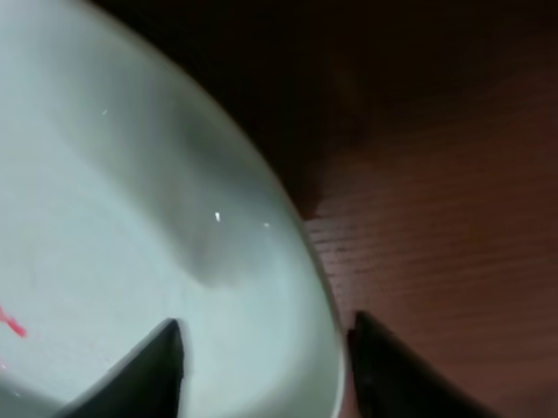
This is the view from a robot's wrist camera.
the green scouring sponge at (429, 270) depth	not visible
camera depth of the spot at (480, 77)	11.6 cm
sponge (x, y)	no sponge in this image
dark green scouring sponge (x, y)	not in the image
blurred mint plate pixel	(63, 232)
